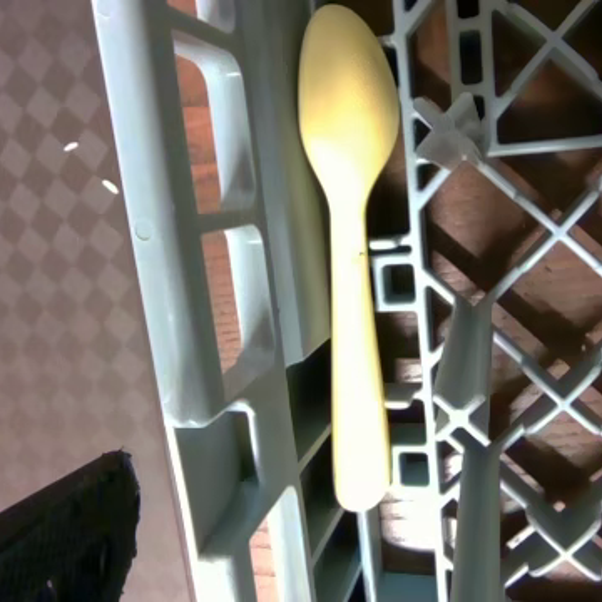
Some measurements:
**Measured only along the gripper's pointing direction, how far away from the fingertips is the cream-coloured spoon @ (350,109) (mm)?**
Approx. 86 mm

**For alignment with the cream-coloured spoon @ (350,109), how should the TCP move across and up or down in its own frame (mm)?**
Left by 7 mm and up by 56 mm

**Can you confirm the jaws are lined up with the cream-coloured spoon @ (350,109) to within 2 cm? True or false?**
False

